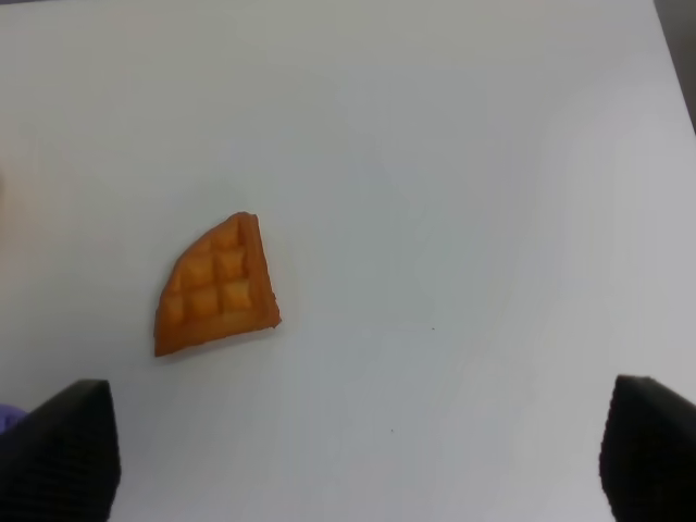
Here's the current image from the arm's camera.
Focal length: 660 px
From the lens, the waffle at <215, 287> is about 17.6 inches away.
The spot at <189, 392> lies at a distance from the spot at <673, 470> of about 15.3 inches.
From the viewpoint of this photo, the spot at <243, 483> is 16.9 inches away.
